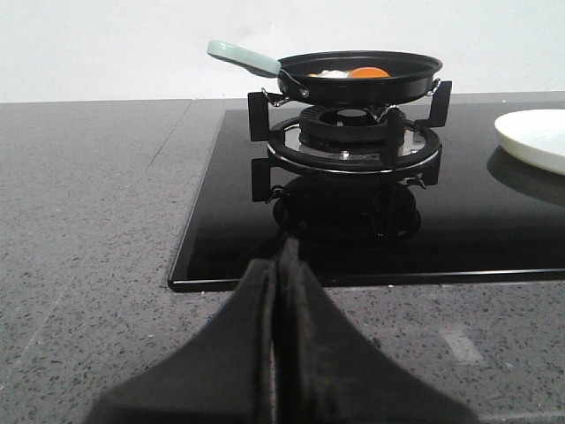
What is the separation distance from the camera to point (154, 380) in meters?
0.06

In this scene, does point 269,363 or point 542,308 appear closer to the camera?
point 269,363

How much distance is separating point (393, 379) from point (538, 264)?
23.9 centimetres

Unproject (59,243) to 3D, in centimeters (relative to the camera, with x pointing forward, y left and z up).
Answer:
(29.9, 15.3, -3.5)

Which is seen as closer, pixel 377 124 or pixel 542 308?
pixel 542 308

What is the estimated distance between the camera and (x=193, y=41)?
676 mm

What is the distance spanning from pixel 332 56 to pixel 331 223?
0.26 meters

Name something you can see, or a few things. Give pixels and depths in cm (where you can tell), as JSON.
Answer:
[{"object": "black glass hob", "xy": [494, 229]}, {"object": "fried egg", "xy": [353, 74]}, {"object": "pale green handle", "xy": [243, 57], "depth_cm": 35.7}]

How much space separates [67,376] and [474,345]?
0.19m

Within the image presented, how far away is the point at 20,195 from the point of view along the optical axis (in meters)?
0.37

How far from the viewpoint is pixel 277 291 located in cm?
11.0

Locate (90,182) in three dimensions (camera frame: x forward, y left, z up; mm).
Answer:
(397, 176, 9)

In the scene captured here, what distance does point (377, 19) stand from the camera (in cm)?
67.4

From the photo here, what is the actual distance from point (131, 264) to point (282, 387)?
0.667ft

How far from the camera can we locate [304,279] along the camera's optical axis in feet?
0.34

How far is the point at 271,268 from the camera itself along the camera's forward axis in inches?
4.52

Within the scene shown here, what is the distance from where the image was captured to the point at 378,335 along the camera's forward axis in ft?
0.70

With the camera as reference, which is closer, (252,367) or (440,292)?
(252,367)
